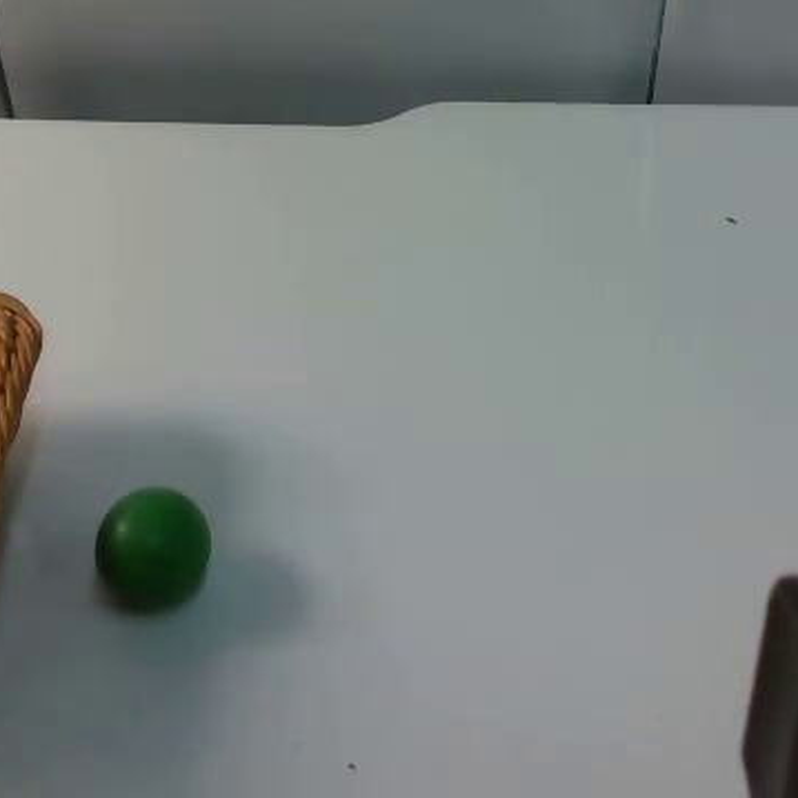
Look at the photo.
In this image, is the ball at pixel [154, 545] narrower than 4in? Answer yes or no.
yes
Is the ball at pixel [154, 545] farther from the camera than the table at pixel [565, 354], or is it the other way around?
The table is more distant.
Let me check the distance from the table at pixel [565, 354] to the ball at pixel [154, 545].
Looks like 0.221m.
